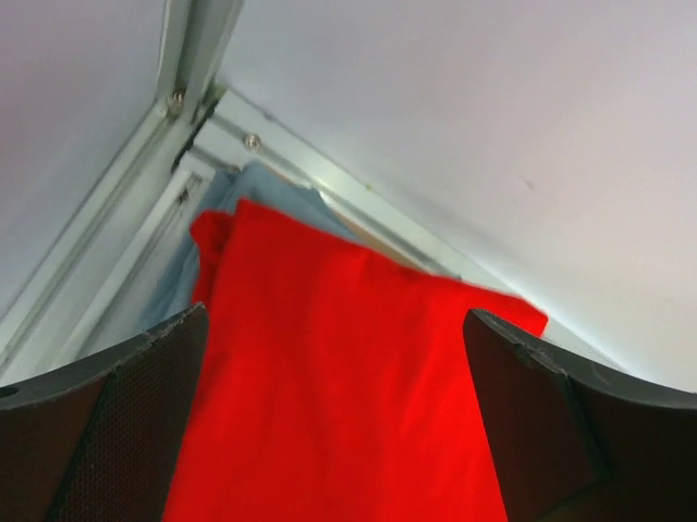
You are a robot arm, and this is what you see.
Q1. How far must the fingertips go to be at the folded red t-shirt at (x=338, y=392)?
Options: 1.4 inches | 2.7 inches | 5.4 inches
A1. 5.4 inches

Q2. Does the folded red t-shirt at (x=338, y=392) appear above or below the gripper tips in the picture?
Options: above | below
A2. below

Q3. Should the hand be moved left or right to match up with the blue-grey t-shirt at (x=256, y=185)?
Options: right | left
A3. left

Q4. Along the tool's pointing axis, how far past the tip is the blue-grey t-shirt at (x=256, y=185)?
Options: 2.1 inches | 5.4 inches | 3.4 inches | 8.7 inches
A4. 5.4 inches

